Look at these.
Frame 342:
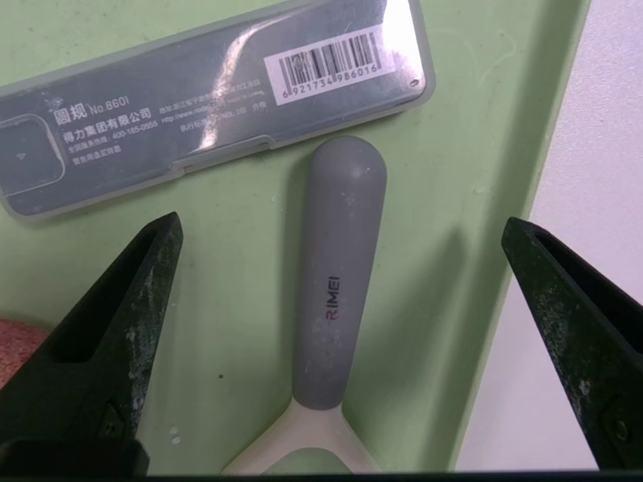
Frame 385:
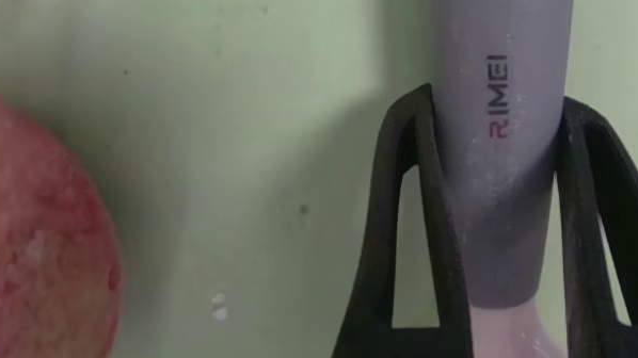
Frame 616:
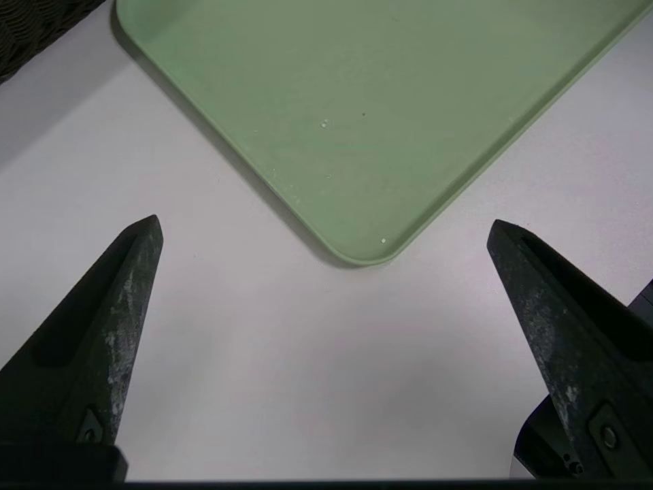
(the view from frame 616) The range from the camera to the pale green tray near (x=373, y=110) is 32 cm.
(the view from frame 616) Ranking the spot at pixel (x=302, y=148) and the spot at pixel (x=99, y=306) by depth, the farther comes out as the spot at pixel (x=302, y=148).
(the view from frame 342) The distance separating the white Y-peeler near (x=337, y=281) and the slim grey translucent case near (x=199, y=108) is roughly 6 cm.
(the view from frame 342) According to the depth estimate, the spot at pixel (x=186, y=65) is 11 cm from the camera.
